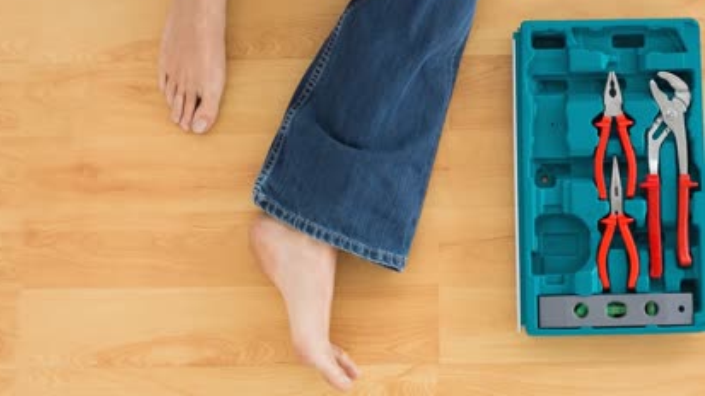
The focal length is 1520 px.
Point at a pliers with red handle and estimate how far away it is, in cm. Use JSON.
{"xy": [683, 180], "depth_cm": 185.8}
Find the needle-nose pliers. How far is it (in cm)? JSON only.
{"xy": [623, 231], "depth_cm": 185.5}
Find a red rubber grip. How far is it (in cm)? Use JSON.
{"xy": [654, 224], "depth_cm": 185.5}
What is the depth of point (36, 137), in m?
1.981
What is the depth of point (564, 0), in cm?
196.4
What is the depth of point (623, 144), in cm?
186.6
